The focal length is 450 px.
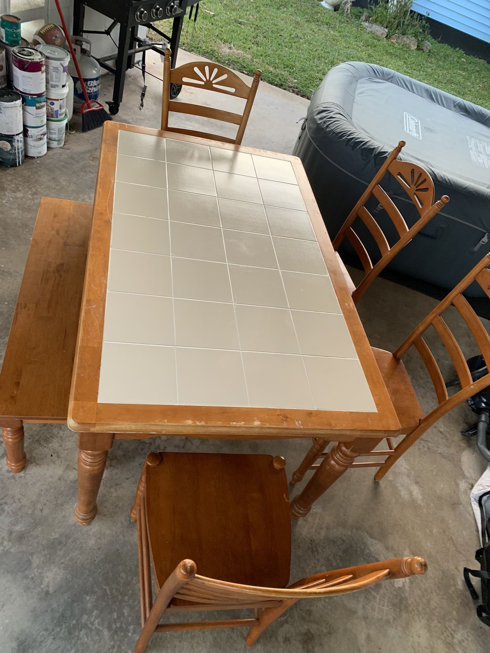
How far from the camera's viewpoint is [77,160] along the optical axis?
303 centimetres

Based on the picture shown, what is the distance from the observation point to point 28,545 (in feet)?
4.84

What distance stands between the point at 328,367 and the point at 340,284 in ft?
1.30

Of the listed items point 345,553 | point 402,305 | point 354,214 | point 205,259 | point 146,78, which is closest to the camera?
point 205,259

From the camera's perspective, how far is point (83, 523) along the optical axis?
1.55 m

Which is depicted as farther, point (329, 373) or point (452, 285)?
point (452, 285)

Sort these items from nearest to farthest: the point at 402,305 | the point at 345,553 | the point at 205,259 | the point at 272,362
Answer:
1. the point at 272,362
2. the point at 205,259
3. the point at 345,553
4. the point at 402,305

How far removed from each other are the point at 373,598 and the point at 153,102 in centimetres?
387

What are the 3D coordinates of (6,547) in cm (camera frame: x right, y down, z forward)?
(-77, 71, 145)

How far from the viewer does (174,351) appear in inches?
44.5

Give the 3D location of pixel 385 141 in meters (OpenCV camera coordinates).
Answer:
(0.97, -1.28, 3.11)

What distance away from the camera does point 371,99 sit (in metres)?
3.66

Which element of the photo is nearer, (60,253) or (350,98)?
(60,253)

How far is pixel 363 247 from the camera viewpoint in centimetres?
205

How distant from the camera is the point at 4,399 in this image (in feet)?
4.17

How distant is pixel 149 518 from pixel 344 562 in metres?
0.89

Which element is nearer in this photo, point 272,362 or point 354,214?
point 272,362

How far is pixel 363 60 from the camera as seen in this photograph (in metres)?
6.17

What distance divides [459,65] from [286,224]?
25.3 ft

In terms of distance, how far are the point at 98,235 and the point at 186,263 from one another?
275 millimetres

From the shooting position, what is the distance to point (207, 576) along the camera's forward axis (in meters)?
1.15

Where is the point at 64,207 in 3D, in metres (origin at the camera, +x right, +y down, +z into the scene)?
(-0.80, -0.53, 1.98)

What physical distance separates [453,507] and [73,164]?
2.96m
